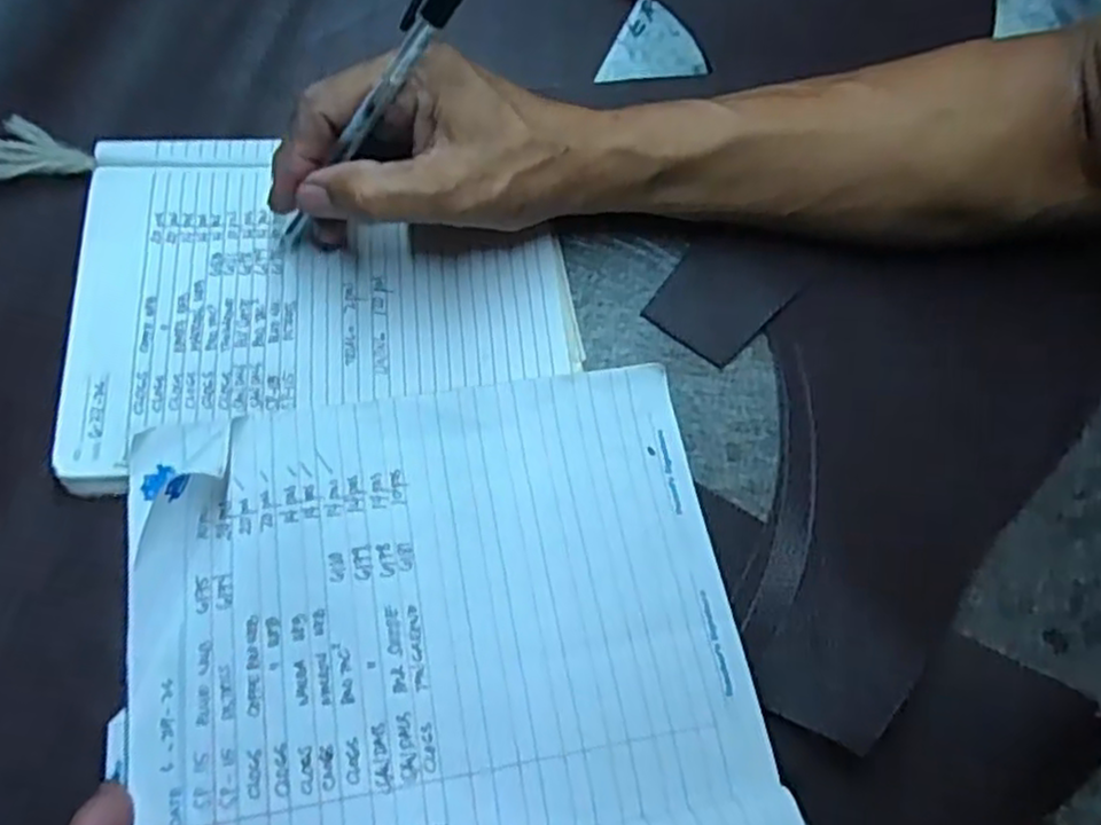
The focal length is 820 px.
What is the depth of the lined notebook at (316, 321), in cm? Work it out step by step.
Endpoints: (66, 331), (576, 321)
True size ≈ 21.4 cm
Size in pixels = √((576 − 66)² + (331 − 321)²) = 510 px
Depth = focal length × true size / size in pixels = 820 × 21.4 / 510 = 34.4 cm
